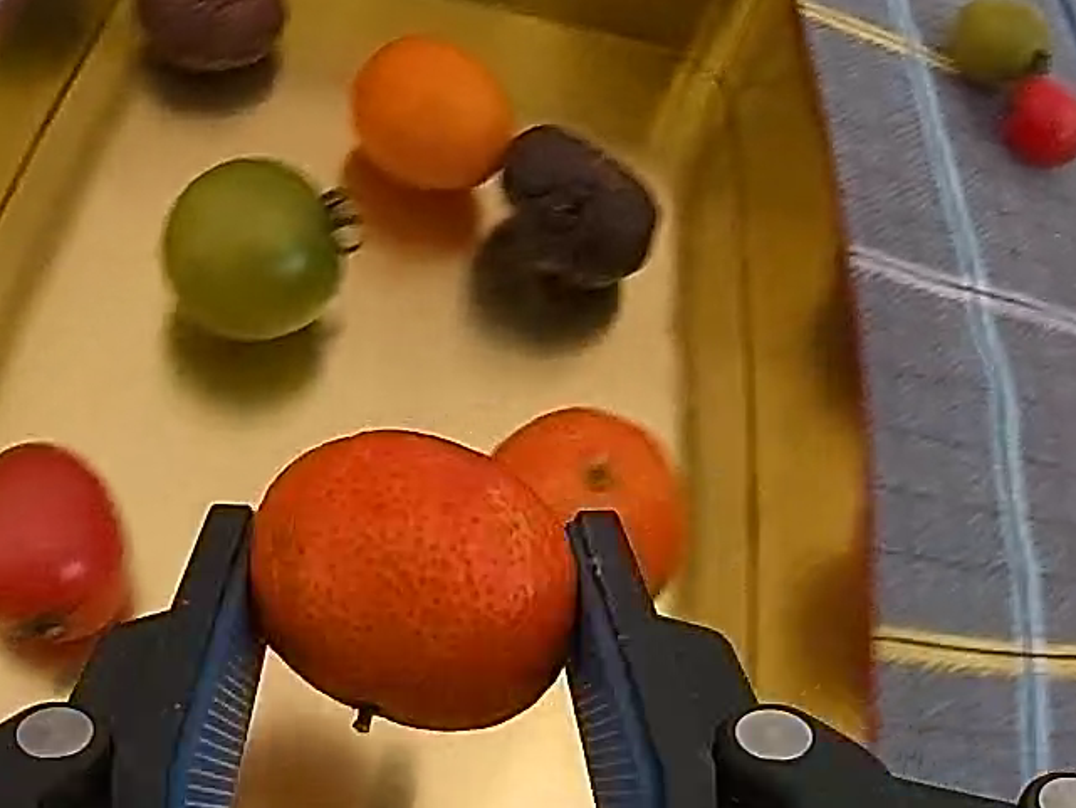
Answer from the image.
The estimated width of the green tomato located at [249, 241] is 3.5 cm.
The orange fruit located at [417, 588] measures 3.4 cm across.
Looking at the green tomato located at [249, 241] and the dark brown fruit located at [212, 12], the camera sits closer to the green tomato.
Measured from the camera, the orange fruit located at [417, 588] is 10.0 cm away.
